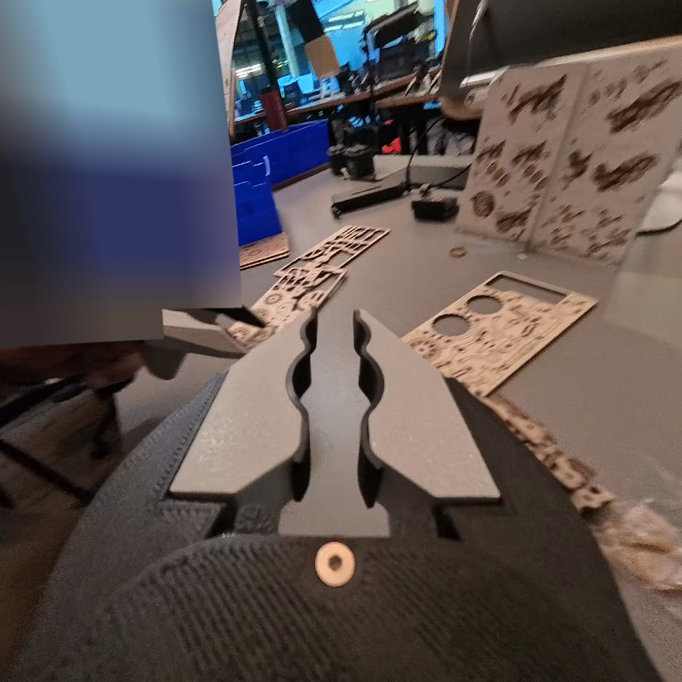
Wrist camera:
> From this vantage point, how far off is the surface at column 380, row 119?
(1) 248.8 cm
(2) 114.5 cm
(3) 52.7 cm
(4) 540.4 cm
(1) 248.8 cm
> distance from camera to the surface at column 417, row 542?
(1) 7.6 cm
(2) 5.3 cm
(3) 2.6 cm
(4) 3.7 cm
(2) 5.3 cm
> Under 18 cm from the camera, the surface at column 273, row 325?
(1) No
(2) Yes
(1) No
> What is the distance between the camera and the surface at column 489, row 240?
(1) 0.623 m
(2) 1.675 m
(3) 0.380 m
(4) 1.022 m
(3) 0.380 m
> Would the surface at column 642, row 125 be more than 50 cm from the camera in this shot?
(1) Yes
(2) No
(2) No
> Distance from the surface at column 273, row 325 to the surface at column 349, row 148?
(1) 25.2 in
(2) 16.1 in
(1) 25.2 in
